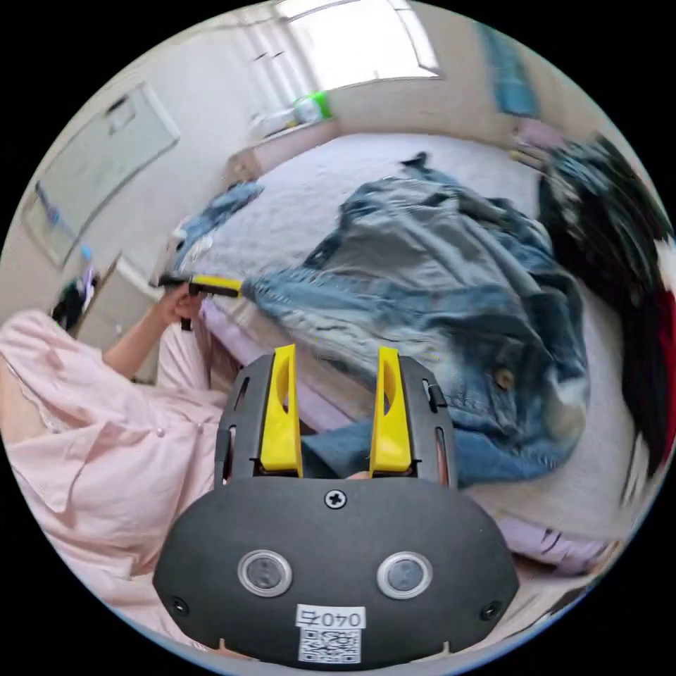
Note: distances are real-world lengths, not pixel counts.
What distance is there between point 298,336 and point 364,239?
20.4cm

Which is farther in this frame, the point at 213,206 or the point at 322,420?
the point at 213,206

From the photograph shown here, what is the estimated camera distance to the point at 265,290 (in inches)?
12.25

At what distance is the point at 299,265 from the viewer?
0.377m

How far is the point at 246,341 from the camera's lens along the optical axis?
1.117ft

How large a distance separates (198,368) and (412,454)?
0.566 metres

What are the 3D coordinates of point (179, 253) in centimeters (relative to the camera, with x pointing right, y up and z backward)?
(-68.5, 39.3, -62.2)

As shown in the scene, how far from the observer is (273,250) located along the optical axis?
442 mm

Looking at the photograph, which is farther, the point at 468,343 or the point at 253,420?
the point at 468,343

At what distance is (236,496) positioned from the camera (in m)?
0.042

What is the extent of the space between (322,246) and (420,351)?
268 millimetres

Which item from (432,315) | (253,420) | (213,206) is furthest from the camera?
(213,206)

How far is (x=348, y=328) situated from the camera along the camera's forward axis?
26.6cm

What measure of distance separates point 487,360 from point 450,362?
0.048 meters

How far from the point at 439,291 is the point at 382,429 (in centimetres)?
26.1

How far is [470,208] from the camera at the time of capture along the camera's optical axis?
32.9 cm

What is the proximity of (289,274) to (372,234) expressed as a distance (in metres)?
0.167

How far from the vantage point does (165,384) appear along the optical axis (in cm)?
38.8

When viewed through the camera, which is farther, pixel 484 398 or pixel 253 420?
pixel 484 398

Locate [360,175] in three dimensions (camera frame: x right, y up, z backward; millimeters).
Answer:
(82, 684, -618)

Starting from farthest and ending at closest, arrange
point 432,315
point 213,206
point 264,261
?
point 213,206, point 264,261, point 432,315

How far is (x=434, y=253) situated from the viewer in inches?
11.12

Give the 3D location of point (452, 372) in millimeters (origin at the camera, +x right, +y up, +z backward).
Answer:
(133, -31, -211)
